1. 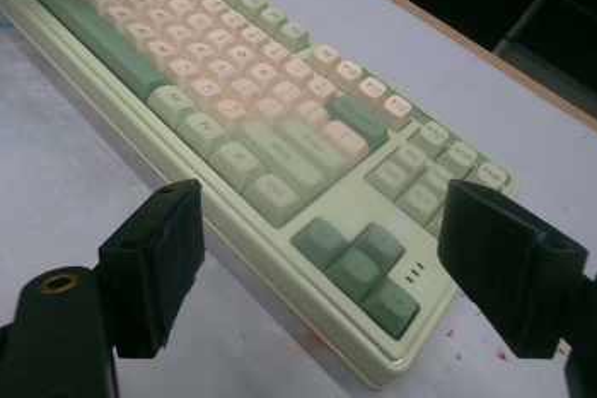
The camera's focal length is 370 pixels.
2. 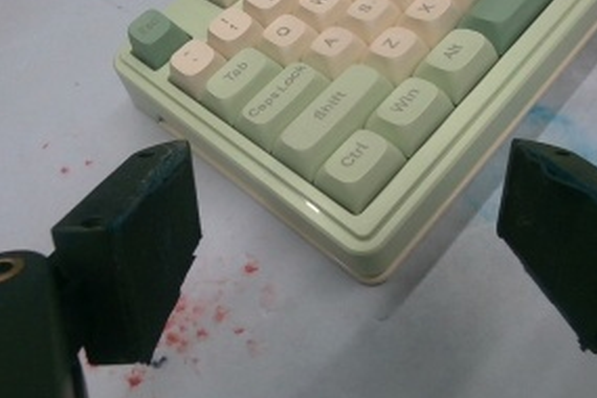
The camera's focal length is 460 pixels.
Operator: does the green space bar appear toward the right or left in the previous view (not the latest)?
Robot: left
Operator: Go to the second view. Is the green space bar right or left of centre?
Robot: right
